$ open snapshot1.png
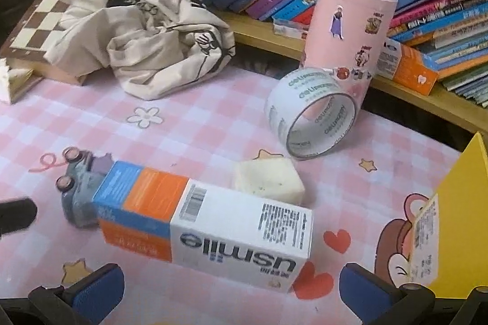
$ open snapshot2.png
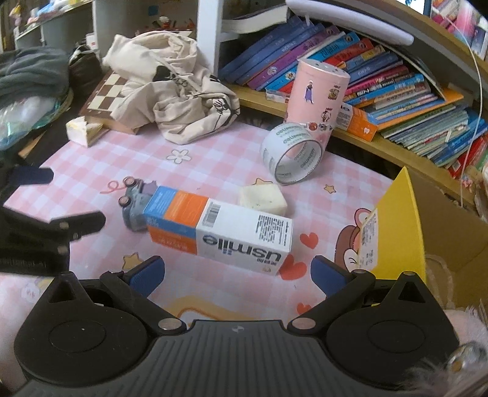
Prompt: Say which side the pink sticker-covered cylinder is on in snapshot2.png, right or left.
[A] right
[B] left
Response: A

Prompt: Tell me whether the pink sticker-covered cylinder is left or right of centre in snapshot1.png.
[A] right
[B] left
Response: A

